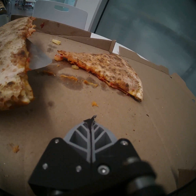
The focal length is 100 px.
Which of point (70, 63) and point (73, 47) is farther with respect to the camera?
point (73, 47)

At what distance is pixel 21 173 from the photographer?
0.061 meters

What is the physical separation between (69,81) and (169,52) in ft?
2.320

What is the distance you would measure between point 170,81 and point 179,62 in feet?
0.748

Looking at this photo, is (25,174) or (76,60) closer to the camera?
(25,174)

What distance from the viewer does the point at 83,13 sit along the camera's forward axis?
27.64 inches

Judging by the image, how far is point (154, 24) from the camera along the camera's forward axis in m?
0.571

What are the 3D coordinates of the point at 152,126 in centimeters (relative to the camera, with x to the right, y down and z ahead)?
(10.0, 5.3, 17.4)

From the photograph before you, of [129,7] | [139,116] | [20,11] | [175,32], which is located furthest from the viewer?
[20,11]

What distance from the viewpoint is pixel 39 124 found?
0.095 metres

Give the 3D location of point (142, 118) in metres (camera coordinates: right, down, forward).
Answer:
(0.083, 0.037, 0.177)

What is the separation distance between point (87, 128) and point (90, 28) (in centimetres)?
111.2

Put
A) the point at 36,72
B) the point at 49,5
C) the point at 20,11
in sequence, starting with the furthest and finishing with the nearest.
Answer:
the point at 20,11 → the point at 49,5 → the point at 36,72

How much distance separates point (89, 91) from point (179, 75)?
0.681 meters

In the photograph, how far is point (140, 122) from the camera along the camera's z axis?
167 mm

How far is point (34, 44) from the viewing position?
185 mm

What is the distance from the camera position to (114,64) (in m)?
0.241

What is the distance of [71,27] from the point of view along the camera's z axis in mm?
257

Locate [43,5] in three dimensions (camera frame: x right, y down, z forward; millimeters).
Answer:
(-370, -659, 504)

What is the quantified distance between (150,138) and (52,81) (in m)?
0.182

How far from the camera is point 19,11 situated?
207.6cm

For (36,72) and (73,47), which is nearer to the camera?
(36,72)

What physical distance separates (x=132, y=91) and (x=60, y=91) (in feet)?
0.455
